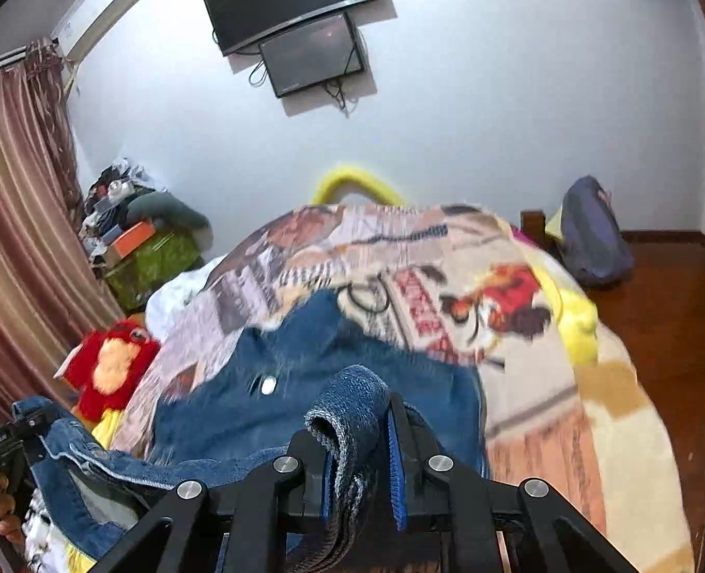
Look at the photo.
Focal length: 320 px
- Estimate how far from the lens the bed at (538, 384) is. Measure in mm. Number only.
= 300
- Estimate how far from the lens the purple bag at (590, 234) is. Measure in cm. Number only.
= 105.3
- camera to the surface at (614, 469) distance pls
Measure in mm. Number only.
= 186
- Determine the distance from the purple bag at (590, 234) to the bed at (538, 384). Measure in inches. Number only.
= 45.0
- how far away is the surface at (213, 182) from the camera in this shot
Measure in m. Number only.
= 1.549
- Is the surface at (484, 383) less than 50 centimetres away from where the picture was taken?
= Yes
